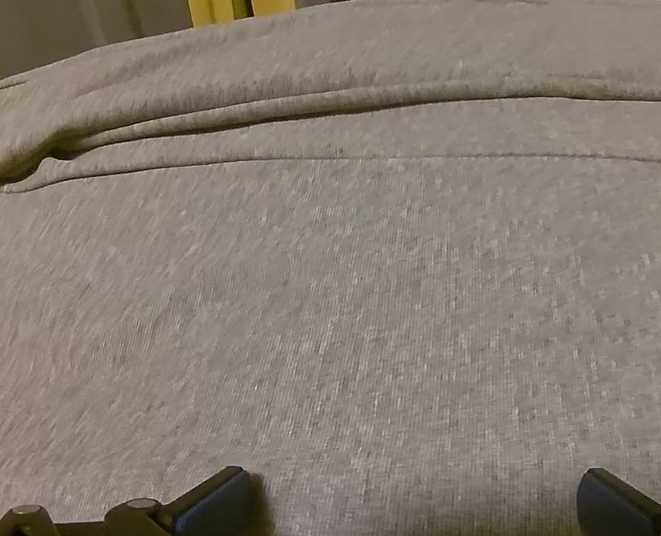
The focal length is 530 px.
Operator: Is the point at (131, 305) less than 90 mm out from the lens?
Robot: No.
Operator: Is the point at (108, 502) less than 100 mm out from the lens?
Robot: No.
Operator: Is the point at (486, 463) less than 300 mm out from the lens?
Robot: Yes.
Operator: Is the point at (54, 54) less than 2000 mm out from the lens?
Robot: Yes.
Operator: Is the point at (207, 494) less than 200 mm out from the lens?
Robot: Yes.
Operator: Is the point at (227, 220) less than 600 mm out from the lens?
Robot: Yes.
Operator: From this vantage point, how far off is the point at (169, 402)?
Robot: Approx. 176 mm.
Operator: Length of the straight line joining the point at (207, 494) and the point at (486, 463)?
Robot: Approx. 83 mm.
